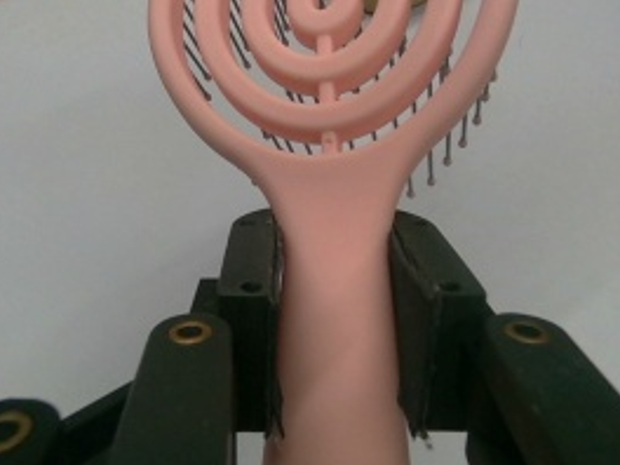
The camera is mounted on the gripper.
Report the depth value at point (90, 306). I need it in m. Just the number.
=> 0.201
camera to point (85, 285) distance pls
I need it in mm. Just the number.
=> 207
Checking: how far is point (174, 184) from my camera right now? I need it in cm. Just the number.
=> 23.6
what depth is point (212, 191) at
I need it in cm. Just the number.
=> 23.3
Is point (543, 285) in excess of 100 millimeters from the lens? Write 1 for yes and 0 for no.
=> 1
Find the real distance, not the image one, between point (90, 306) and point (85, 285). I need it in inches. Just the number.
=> 0.4
